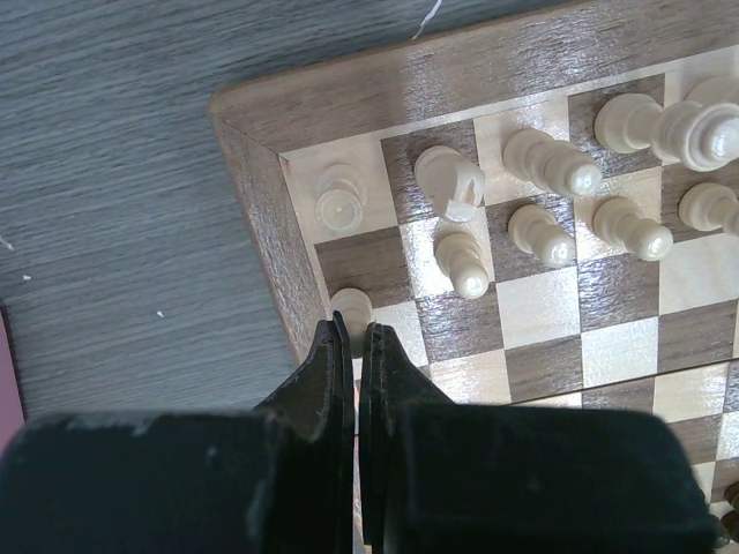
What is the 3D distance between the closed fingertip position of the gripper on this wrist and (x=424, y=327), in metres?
0.035

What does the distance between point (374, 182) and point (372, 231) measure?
17 millimetres

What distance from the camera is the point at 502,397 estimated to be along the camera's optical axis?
18.9cm

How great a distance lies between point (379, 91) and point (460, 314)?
0.085 metres

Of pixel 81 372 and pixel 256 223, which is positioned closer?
pixel 256 223

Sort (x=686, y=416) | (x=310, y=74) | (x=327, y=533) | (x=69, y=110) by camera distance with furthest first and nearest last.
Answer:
(x=686, y=416) > (x=69, y=110) > (x=310, y=74) > (x=327, y=533)

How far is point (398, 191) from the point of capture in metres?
0.153

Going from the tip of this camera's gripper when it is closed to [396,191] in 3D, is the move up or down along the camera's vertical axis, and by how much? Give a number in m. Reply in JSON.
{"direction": "up", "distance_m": 0.048}

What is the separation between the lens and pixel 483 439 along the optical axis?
1.28 inches

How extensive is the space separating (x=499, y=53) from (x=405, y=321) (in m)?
0.096

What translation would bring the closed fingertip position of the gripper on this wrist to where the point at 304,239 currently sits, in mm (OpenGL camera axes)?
(-20, 32, -10)

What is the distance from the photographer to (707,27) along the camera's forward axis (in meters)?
0.135

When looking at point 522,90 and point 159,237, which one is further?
point 159,237

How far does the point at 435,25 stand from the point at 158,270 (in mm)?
143

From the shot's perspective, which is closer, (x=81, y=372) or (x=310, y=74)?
(x=310, y=74)

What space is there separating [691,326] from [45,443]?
8.23 inches

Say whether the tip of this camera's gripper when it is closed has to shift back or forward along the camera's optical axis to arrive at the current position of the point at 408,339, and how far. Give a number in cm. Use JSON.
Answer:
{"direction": "forward", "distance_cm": 2.7}

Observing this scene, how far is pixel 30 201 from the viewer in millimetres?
176

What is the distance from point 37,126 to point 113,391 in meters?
0.120

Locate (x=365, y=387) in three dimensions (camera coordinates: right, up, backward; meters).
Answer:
(-0.001, -0.021, -0.090)

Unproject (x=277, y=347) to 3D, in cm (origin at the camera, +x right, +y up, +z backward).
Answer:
(-4.2, -3.1, -20.6)

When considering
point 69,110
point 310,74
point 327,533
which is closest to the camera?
point 327,533

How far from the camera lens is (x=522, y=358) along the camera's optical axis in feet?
0.596

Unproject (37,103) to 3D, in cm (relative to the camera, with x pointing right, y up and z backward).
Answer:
(-12.0, 6.3, -16.1)

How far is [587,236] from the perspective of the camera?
161 millimetres

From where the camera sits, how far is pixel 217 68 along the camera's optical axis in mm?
158

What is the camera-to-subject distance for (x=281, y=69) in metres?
0.159
